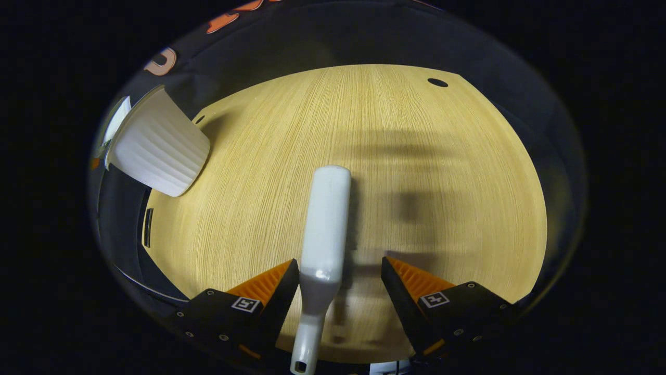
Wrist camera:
Pick the farther one: point x=213, y=284 or point x=253, y=125.
Answer: point x=253, y=125
Roughly how far is point x=213, y=284 from point x=415, y=305 in the actual scene?
Answer: about 0.248 m
In three-dimensional space, how far apart are point x=237, y=273 and point x=261, y=190?
Answer: about 0.128 m
Which one is more in the foreground, point x=415, y=305 or point x=325, y=152?
Answer: point x=415, y=305
If I drew a straight line from point x=325, y=152 to point x=253, y=125, how long would it be?
Answer: about 0.178 m
Point x=232, y=266 is how far from the camera?
Answer: about 0.181 m
